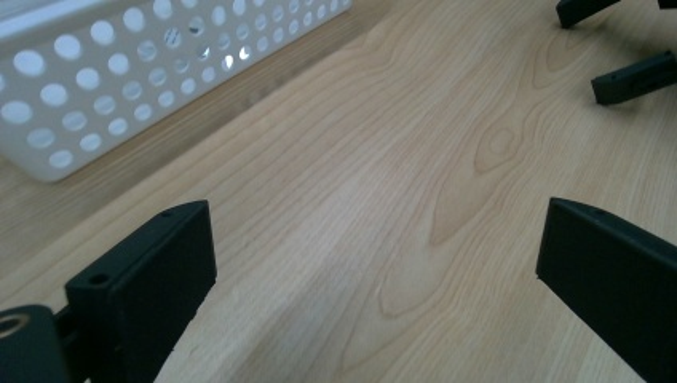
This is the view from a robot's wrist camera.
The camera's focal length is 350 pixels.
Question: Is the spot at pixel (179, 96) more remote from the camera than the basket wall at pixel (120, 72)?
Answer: yes

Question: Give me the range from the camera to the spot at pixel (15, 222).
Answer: 15.5 cm

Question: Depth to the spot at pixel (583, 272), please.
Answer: 7.9 cm

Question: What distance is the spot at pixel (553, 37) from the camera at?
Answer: 28.0 cm

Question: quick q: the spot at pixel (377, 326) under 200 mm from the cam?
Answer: yes

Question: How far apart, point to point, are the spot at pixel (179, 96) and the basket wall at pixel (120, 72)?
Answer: 3.7 cm

